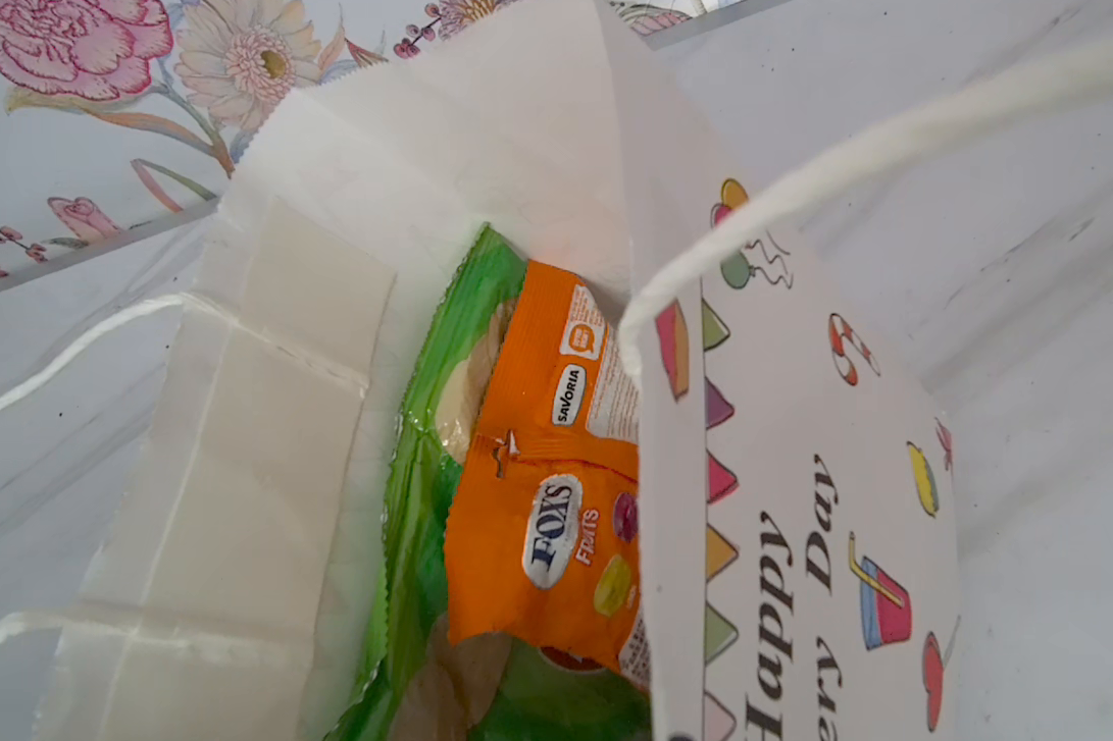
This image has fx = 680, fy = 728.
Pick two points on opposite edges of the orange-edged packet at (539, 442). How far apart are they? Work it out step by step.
Physical size: about 12.7 cm
Edges: (532, 263), (548, 649)
Apparent size = sqrt((548 - 532)^2 + (649 - 263)^2) = 386 px
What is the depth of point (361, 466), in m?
0.213
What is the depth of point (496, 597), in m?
0.193
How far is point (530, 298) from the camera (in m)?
0.249
